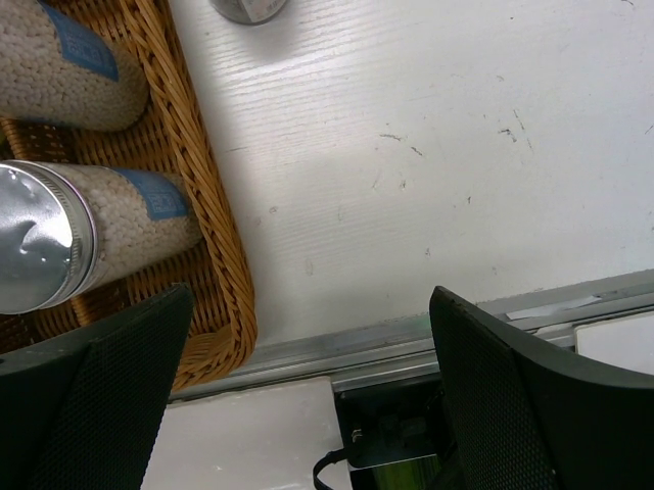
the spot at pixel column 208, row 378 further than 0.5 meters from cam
No
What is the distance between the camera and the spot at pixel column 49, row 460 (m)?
Around 0.074 meters
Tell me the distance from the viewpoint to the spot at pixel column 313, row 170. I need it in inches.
Around 11.7 inches
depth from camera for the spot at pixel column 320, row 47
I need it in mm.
Around 279 millimeters
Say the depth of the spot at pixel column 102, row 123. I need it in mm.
Around 248 millimeters
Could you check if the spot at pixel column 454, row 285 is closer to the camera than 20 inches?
Yes
